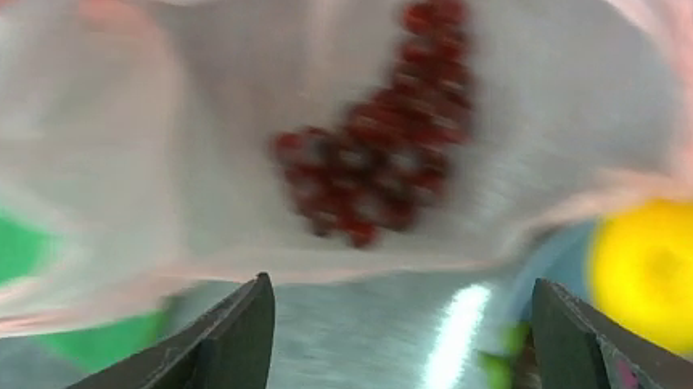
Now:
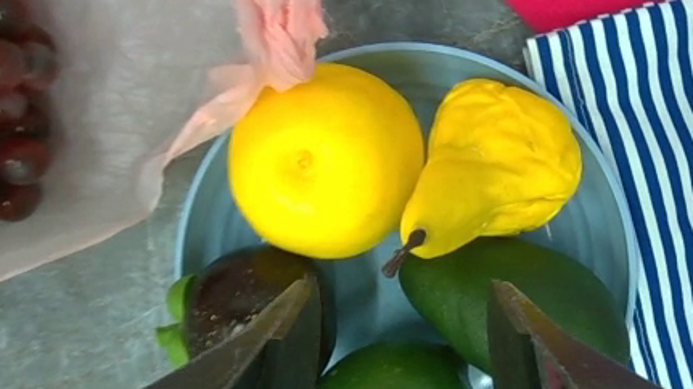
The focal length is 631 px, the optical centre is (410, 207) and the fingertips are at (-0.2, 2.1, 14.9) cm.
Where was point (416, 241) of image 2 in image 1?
out of view
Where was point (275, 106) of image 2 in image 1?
[654, 212]
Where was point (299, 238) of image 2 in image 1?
[639, 322]
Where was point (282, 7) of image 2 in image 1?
out of view
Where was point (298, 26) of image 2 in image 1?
out of view
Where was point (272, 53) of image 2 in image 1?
[687, 171]
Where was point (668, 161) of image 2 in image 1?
out of view
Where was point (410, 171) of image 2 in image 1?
out of view
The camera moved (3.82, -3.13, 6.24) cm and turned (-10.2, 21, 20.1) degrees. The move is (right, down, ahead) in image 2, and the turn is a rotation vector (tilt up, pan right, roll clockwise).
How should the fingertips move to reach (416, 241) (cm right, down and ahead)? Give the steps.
Same point in image 1: out of view, so can't triangulate
Depth by eye ≈ 20.6 cm
Right of the camera = (x − centre x) × depth ÷ focal length = (416 − 410) × 20.6 ÷ 631 = 0.2 cm
Down from the camera = (y − centre y) × depth ÷ focal length = (241 − 207) × 20.6 ÷ 631 = 1.1 cm
From the fingertips = (right, down, depth) − fingertips = (0.2, 1.1, 20.6) − (-0.2, 2.1, 14.9) = (0.4, -1.0, 5.7) cm
Between the fingers? no
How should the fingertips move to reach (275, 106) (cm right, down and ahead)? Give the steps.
Same point in image 1: (654, 212)
Lens distortion: small
Corrected for the turn = (654, 212) rotated by (10.2, -21, -20.1) degrees = (386, 61)
Shift in x = 386 − 275 = 111 px
Pixels from centre = 386 − 410 = -24 px
Depth = (focal length × move right − pixels from centre × move ahead) ÷ shift = (631 × 3.82 − (-24) × 6.24) ÷ 111 = (2410.42 − (-149.76)) ÷ 111 = 2560.18 ÷ 111 = 23.1 cm
Right of the camera = (x − centre x) × depth ÷ focal length = (275 − 410) × 23.1 ÷ 631 = -4.9 cm
Down from the camera = (y − centre y) × depth ÷ focal length = (106 − 207) × 23.1 ÷ 631 = -3.7 cm
From the fingertips = (right, down, depth) − fingertips = (-4.9, -3.7, 23.1) − (-0.2, 2.1, 14.9) = (-4.7, -5.8, 8.2) cm
Between the fingers? no
